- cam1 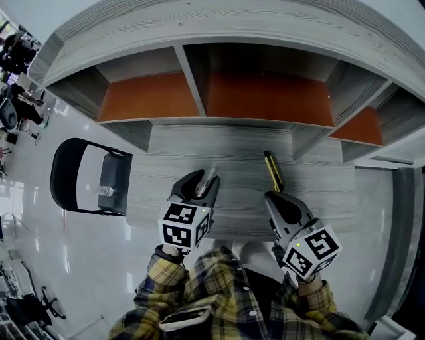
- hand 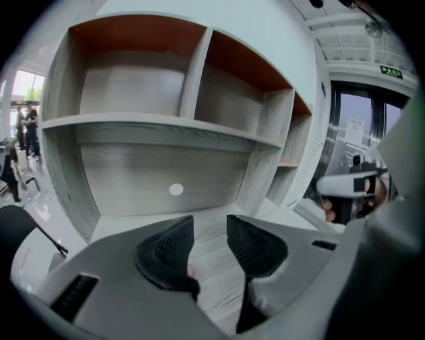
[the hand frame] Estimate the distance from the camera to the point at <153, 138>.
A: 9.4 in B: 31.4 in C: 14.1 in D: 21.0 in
A
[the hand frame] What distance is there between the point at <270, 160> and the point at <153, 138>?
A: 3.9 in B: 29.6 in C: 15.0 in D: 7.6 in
C
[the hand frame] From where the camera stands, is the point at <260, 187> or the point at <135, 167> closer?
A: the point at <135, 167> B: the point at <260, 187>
A
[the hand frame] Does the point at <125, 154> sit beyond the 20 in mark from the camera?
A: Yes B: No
B
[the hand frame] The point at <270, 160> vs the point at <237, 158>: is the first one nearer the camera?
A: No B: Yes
B
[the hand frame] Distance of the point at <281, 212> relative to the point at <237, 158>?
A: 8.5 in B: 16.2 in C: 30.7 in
B
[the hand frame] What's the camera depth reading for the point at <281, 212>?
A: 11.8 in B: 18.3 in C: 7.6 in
B
